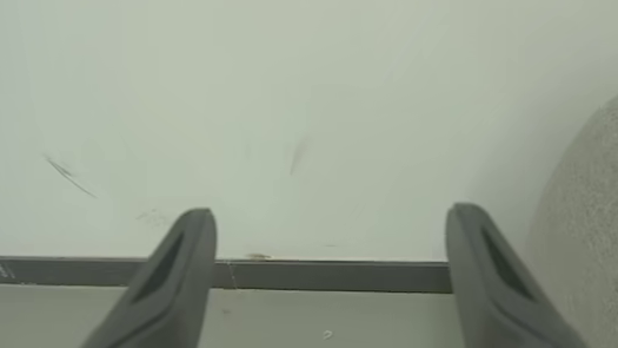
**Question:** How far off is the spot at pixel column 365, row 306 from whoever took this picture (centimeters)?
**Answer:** 63.7 cm

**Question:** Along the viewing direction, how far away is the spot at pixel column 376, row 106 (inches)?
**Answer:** 19.7 in

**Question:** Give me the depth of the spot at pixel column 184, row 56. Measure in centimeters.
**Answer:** 49.8 cm

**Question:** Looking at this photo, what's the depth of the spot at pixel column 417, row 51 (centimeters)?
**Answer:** 46.2 cm

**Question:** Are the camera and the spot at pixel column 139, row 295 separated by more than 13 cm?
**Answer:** no

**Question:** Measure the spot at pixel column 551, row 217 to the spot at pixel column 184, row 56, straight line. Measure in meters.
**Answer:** 0.318 m

